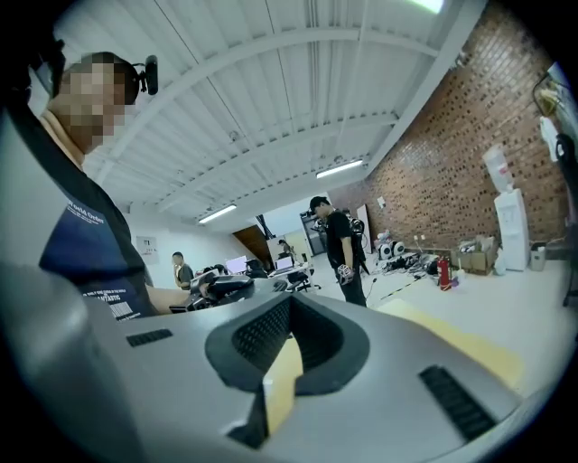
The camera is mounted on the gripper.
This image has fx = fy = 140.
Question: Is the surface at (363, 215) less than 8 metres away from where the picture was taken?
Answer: Yes.

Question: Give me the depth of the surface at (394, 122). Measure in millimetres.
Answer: Approx. 1821 millimetres.

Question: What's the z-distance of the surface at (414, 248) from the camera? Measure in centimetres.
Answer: Approx. 252 centimetres.

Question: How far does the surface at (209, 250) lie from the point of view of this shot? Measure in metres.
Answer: Approx. 4.12 metres.

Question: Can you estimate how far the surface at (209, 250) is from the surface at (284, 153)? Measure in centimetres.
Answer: Approx. 377 centimetres.

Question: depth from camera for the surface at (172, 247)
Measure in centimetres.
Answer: Approx. 272 centimetres.

